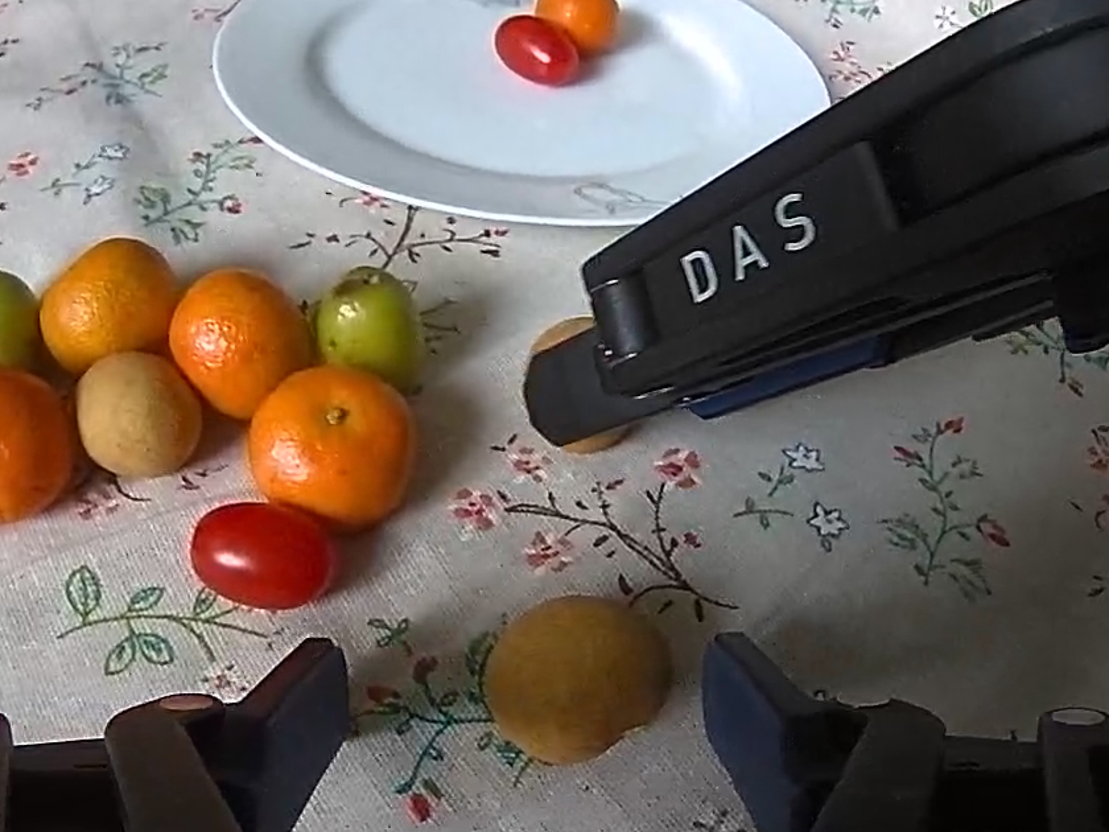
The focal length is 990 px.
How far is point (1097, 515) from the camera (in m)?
0.212
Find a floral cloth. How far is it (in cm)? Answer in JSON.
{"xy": [943, 530], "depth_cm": 20.5}
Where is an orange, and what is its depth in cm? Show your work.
Pixel: (334, 445)
Edges: (258, 409), (410, 477)
Apparent size = sqrt((410 - 258)^2 + (477 - 409)^2) = 167 px
Real size: about 3.2 cm
Depth = focal length * real size / apparent size = 990 * 3.2 / 167 = 19.0 cm
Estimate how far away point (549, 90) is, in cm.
31.0
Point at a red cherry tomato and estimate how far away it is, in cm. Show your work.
Pixel: (254, 554)
Edges: (190, 556), (334, 556)
Apparent size = 334 - 190 = 144 px
Real size: about 2.7 cm
Depth = focal length * real size / apparent size = 990 * 2.7 / 144 = 18.6 cm
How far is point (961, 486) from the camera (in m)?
0.215
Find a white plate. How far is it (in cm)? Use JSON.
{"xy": [365, 65], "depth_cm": 30.9}
